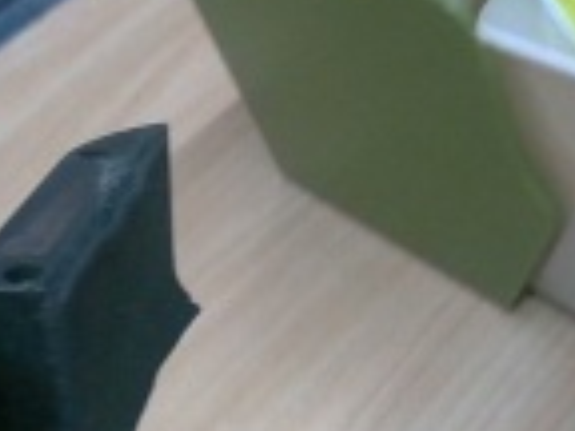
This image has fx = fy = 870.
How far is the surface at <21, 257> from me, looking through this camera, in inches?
Roughly 3 inches from the viewpoint.

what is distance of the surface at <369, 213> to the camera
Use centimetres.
The depth is 31 centimetres.

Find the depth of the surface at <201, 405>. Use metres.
It's about 0.30 metres away.

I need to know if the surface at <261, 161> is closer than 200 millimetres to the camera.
No

